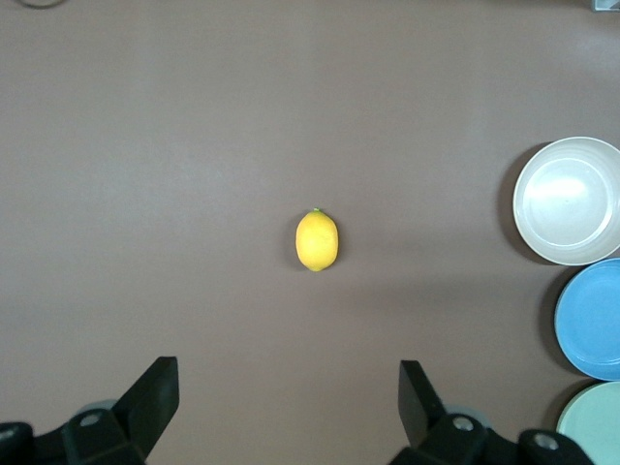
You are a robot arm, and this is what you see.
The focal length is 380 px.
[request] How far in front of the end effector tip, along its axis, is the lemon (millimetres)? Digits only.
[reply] 381
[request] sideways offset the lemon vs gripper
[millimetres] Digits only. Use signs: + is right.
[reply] 16
